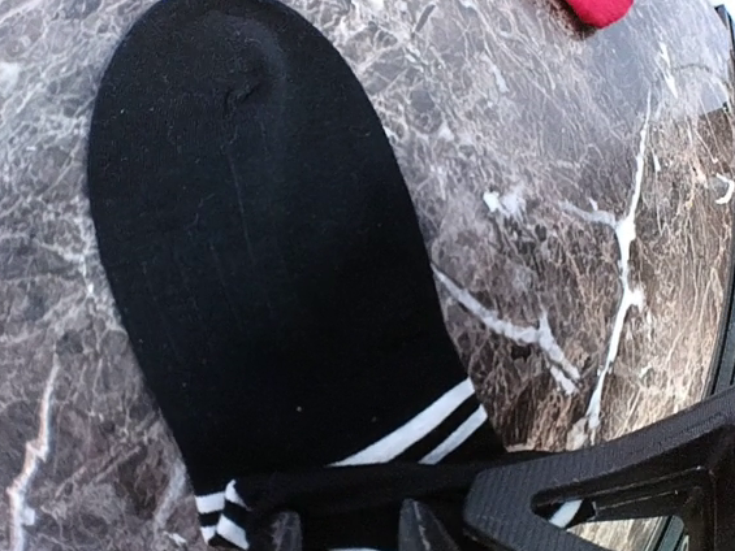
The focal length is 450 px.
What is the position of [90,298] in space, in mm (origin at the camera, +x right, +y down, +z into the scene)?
(-59, 5, 83)

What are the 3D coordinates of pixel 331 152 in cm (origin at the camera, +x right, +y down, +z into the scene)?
(-0.9, -3.0, 10.7)

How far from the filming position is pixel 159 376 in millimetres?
87

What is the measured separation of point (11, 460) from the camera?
70 millimetres

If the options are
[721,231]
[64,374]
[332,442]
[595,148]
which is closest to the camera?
[64,374]

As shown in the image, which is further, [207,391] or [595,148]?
[595,148]

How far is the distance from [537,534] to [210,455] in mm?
72

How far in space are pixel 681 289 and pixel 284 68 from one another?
0.663ft

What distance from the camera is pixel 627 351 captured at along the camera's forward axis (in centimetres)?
15.8

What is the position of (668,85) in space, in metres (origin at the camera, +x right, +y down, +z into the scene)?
(0.183, -0.115, 0.212)

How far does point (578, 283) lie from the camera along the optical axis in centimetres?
14.7

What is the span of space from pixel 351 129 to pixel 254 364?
6.3 cm

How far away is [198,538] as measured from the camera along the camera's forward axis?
86mm

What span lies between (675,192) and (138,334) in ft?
0.795

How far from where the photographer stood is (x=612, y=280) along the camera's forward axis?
156mm

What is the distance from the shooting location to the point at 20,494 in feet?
0.229

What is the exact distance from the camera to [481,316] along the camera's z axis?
12.6cm

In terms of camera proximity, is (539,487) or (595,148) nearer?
(539,487)

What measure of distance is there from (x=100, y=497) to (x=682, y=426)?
0.429ft

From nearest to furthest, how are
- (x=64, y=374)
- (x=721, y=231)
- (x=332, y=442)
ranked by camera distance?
(x=64, y=374), (x=332, y=442), (x=721, y=231)

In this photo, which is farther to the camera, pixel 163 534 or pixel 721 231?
pixel 721 231

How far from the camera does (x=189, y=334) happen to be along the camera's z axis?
0.296 ft

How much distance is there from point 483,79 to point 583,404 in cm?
11.8
